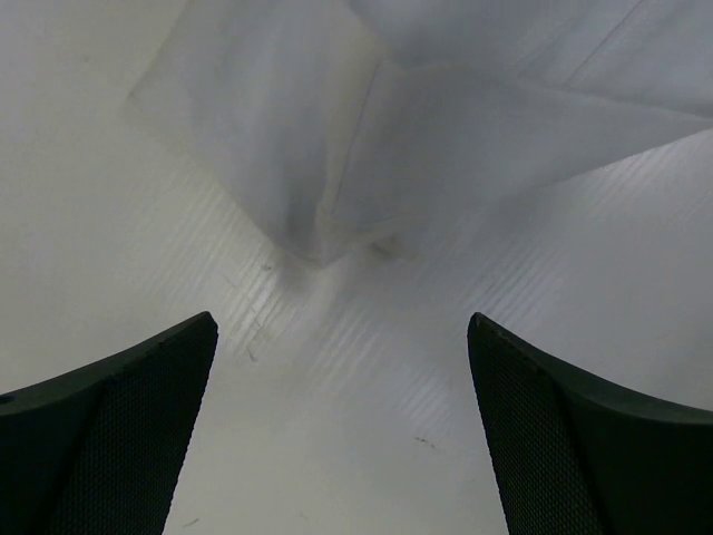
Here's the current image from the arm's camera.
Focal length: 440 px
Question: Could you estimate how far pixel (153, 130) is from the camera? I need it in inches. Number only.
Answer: 8.1

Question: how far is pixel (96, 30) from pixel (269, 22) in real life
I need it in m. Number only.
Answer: 0.079

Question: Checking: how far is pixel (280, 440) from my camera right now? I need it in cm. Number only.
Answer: 24.3

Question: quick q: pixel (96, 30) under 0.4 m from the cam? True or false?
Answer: True

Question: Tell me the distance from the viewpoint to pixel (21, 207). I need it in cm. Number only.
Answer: 21.7

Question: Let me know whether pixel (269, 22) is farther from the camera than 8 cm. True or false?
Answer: True

